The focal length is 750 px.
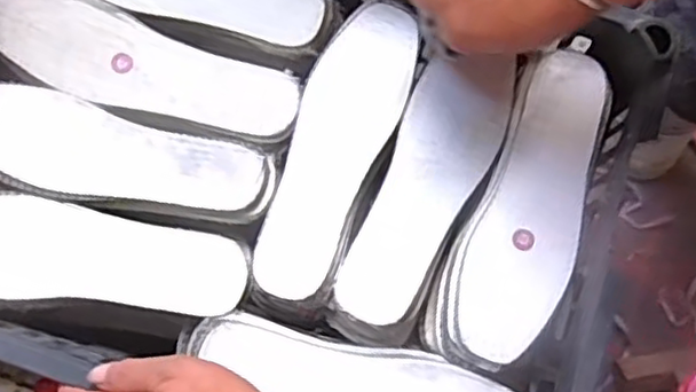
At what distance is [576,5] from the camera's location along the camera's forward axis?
1.334 feet

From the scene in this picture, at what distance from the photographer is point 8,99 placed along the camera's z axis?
0.531 m

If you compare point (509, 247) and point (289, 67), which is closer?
point (509, 247)

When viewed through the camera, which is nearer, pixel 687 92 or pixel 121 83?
pixel 121 83

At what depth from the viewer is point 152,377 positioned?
0.398 meters

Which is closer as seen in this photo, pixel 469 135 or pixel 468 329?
pixel 468 329

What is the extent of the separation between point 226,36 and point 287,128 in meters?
0.089

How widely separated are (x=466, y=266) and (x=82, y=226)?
268 millimetres

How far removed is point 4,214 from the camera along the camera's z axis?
513 mm

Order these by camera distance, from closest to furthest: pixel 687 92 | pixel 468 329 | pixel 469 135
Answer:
pixel 468 329, pixel 469 135, pixel 687 92

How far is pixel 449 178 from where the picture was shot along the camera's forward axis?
53.4 centimetres

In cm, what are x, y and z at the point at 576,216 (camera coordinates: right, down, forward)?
(15.4, 1.4, 50.8)

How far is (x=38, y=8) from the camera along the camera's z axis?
21.51 inches

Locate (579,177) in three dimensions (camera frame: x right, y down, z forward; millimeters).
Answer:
(157, -13, 513)

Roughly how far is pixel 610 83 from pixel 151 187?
1.079 ft

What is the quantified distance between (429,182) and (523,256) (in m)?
0.084

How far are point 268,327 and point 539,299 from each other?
0.182 meters

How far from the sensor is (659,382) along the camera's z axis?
2.307 feet

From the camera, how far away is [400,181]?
53.7 cm

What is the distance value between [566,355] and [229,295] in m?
0.228

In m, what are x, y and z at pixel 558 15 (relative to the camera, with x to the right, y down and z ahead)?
(0.114, -0.098, 0.412)

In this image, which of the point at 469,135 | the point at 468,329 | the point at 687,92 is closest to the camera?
the point at 468,329

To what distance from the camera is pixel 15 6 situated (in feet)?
1.780
